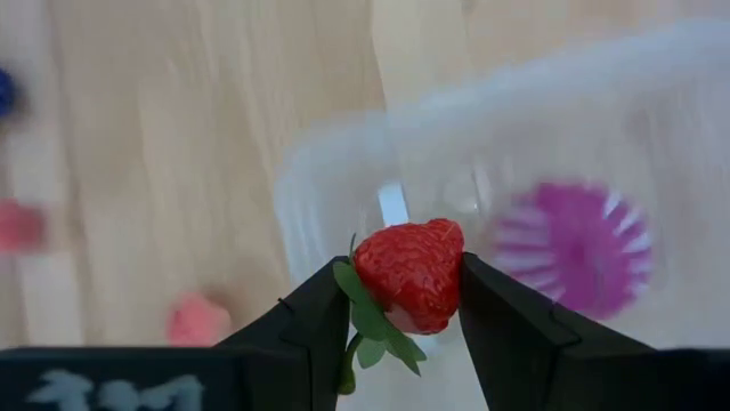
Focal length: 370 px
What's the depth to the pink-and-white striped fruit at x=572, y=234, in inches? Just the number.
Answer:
5.2
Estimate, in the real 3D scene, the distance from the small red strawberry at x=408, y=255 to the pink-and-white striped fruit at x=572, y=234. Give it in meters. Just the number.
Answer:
0.072
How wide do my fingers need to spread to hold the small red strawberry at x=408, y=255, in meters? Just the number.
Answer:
0.025
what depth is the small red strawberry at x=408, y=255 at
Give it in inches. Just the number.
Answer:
3.8
